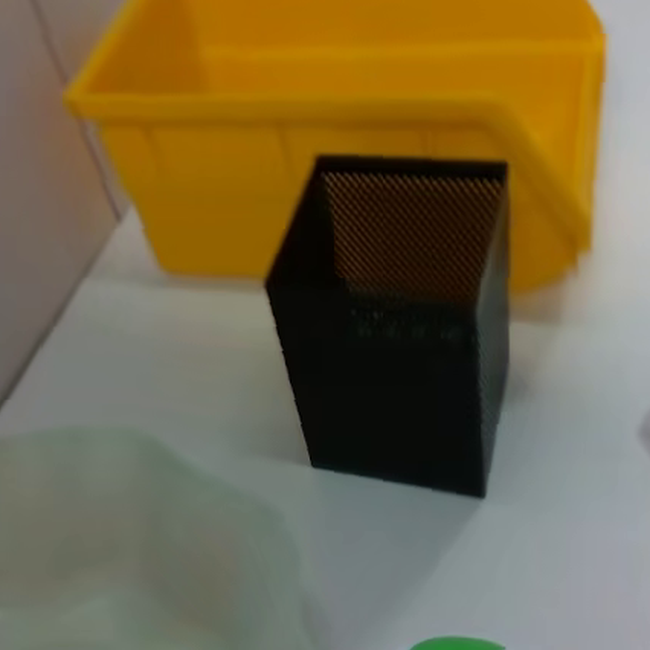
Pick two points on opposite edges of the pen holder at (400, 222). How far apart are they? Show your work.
Real size ~ 12.7 cm
Edges: (382, 477), (393, 159)
Size in pixels = sqrt((393 - 382)**2 + (477 - 159)**2) = 318 px
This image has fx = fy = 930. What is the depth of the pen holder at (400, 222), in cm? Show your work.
Distance from the camera = focal length * real size / size in pixels = 930 * 12.7 / 318 = 37.1 cm
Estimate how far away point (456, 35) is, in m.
0.468
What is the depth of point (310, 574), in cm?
35.8
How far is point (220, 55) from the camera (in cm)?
51.2
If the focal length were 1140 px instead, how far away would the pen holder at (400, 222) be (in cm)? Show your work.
Distance from the camera = focal length * real size / size in pixels = 1140 * 12.7 / 318 = 45.5 cm
